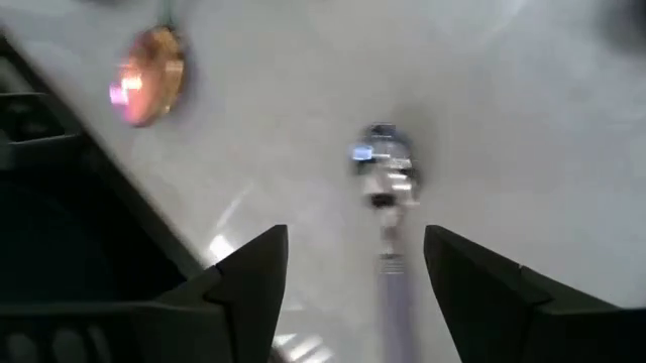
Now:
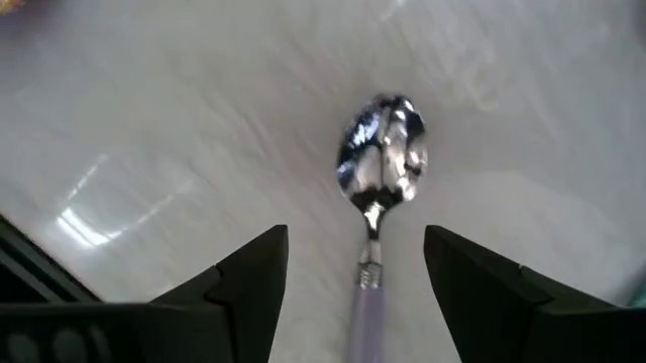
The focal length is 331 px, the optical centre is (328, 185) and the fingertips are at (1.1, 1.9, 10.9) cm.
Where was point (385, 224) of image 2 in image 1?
[401, 224]
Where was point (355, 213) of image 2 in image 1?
[372, 216]
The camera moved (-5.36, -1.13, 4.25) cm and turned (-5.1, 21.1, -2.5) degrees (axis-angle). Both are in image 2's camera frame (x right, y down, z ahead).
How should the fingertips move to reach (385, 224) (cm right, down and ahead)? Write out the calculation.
Same point in image 1: (401, 224)
Lens distortion: small
Corrected for the turn = (401, 224) rotated by (5.1, -21.1, 2.5) degrees = (276, 194)
Disparity in x = 276 - 385 = -109 px
Pixels from centre = 276 - 328 = -52 px
Depth = (focal length * move right - pixels from centre * move ahead) / disparity = (331 * (-5.36) - (-52) * 4.25) / (-109) = (-1774.16 - (-221)) / (-109) = -1553.16 / (-109) = 14.2 cm
Right of the camera = (x - centre x) * depth / focal length = (385 - 328) * 14.2 / 331 = 2.4 cm
Down from the camera = (y - centre y) * depth / focal length = (224 - 185) * 14.2 / 331 = 1.7 cm
Offset = (right, down, depth) - fingertips = (2.4, 1.7, 14.2) - (1.1, 1.9, 10.9) = (1.3, -0.2, 3.3) cm
Between the fingers? no
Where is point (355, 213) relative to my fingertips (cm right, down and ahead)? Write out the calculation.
Same point in image 1: (372, 216)
Lens distortion: small
Corrected for the turn = (372, 216) rotated by (5.1, -21.1, 2.5) degrees = (248, 186)
Disparity in x = 248 - 355 = -107 px
Pixels from centre = 248 - 328 = -80 px
Depth = (focal length * move right - pixels from centre * move ahead) / disparity = (331 * (-5.36) - (-80) * 4.25) / (-107) = (-1774.16 - (-340)) / (-107) = -1434.16 / (-107) = 13.4 cm
Right of the camera = (x - centre x) * depth / focal length = (355 - 328) * 13.4 / 331 = 1.1 cm
Down from the camera = (y - centre y) * depth / focal length = (213 - 185) * 13.4 / 331 = 1.1 cm
Offset = (right, down, depth) - fingertips = (1.1, 1.1, 13.4) - (1.1, 1.9, 10.9) = (0.0, -0.8, 2.5) cm
Between the fingers? no
